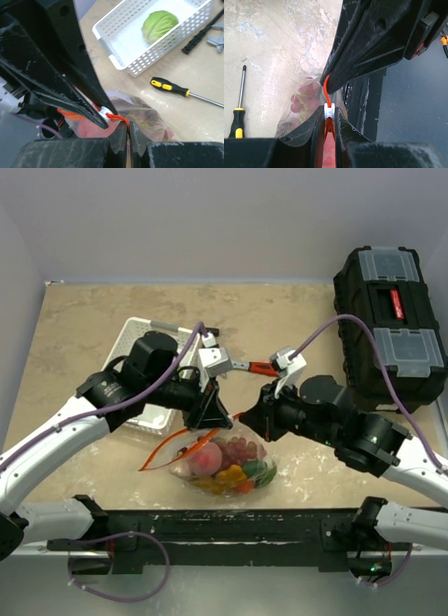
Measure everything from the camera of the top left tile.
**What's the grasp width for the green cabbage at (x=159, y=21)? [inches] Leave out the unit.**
3.5

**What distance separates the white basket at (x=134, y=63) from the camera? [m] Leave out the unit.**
0.383

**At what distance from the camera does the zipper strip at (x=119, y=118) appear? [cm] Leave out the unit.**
14.8

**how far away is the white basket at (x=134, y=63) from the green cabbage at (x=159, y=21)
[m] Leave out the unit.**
0.121

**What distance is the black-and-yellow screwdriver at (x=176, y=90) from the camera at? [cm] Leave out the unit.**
37.1

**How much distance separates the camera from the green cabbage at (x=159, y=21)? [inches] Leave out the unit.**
14.9

